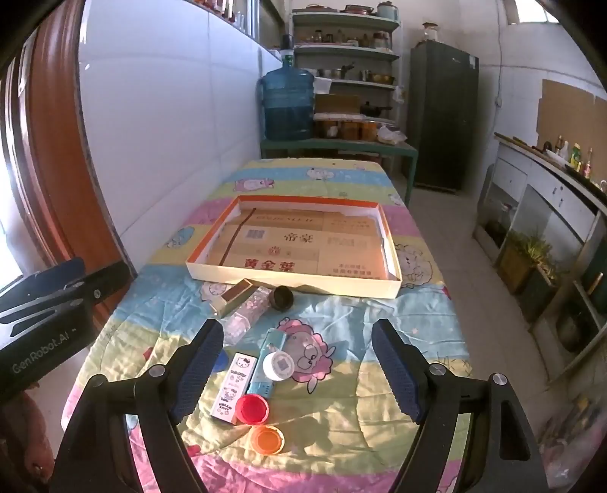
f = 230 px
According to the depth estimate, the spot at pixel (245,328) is 25.9cm from the camera.
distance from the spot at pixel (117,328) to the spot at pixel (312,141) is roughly 109.5cm
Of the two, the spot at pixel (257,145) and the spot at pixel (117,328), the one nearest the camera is the spot at pixel (117,328).
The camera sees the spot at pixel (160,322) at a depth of 26.5cm.
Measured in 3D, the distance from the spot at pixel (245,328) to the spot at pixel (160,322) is 12.3cm.
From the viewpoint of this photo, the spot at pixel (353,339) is 25.0cm away.
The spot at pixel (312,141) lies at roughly 104.5cm from the camera.
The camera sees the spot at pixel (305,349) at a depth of 24.3cm.
